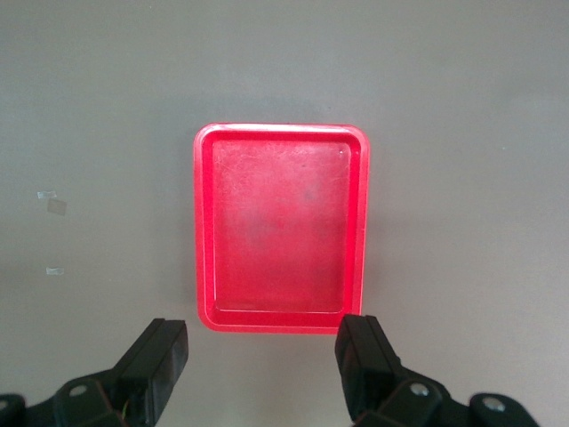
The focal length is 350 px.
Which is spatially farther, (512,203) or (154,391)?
(512,203)

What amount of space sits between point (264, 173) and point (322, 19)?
9.68 inches

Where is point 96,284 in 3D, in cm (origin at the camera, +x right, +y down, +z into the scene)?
(-32.6, 11.9, 58.6)

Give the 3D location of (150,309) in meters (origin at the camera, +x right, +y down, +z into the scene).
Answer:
(-0.235, 0.163, 0.591)

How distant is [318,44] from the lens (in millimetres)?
517

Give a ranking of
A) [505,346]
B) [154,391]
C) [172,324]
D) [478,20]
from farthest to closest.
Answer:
[505,346], [478,20], [172,324], [154,391]

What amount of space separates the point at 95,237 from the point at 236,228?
23.8 centimetres

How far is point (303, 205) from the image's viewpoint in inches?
21.90

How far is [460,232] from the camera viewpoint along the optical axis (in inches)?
21.98

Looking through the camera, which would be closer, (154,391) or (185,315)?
(154,391)

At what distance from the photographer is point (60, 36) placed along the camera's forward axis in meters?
0.52

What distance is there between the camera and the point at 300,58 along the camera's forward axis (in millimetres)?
521

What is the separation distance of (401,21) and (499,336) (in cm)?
54.0

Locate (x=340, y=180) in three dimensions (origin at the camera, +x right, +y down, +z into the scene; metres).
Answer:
(0.086, -0.055, 0.548)

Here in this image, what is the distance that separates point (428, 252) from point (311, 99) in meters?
0.31

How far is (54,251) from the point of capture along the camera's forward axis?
57.8 centimetres

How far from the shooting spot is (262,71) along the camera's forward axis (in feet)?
1.72

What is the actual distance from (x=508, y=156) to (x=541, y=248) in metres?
0.17

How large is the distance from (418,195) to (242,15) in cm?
38.7

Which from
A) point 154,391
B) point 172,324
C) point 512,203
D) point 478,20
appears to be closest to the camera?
point 154,391

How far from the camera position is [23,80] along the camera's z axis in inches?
21.02

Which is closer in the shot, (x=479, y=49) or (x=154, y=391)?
(x=154, y=391)

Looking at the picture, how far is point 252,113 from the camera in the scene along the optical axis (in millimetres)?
535
